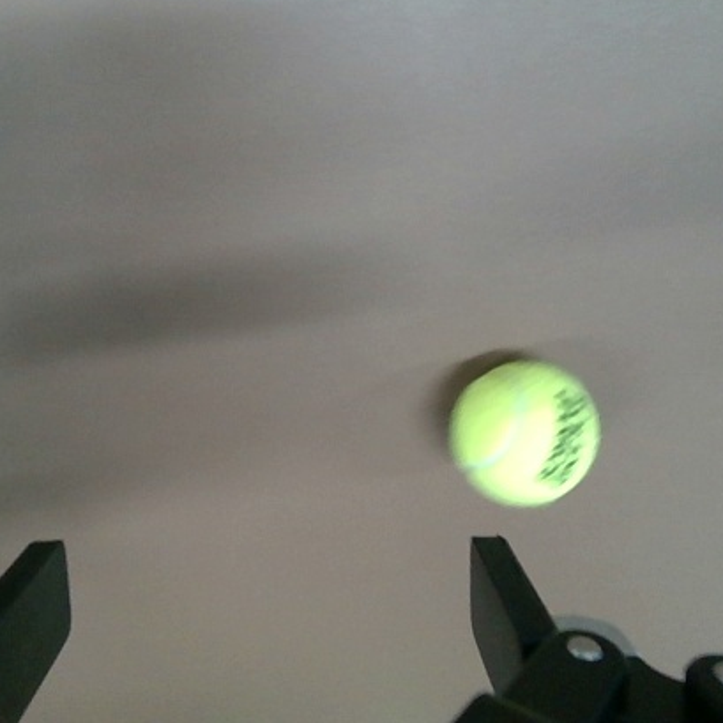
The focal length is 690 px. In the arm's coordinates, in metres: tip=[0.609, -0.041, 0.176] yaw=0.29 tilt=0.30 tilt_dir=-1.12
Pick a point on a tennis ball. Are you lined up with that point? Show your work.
Tennis ball: pixel (525, 432)
Spot straight below the gripper: (270, 276)
Offset right in the image ≈ 0.114 m
Offset up in the image ≈ -0.059 m
Image right, in the arm's axes = (cos(yaw), sin(yaw)) = (cos(0.29), sin(0.29)) = (0.958, 0.286)
Image up, in the arm's axes = (-sin(yaw), cos(yaw)) = (-0.286, 0.958)
Move = offset right × image right + offset up × image up = 0.114 × (0.958, 0.286) + (-0.059) × (-0.286, 0.958) = (0.126, -0.024) m
Target = tip + move = (0.609, -0.041) + (0.126, -0.024) = (0.735, -0.065) m
Distance to move = √(0.126² + (-0.024)²) = 0.128 m
Lined up (within 0.02 m)? 0.128 ≥ 0.02, so no
